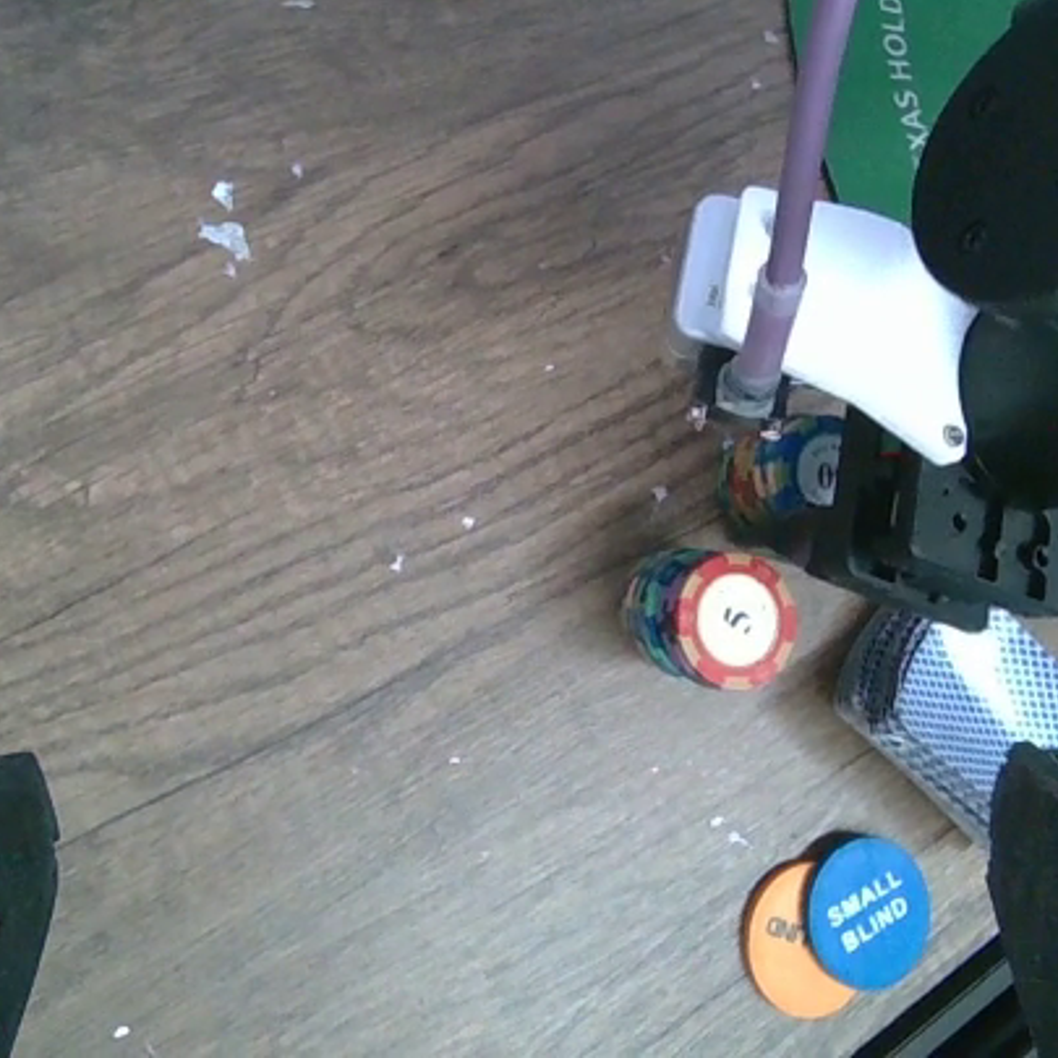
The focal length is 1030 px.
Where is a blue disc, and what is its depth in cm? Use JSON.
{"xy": [865, 902], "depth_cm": 34.0}
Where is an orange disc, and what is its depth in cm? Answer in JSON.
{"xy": [792, 980], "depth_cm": 33.2}
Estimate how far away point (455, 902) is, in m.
0.30
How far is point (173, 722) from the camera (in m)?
0.29
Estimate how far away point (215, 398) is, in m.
0.31
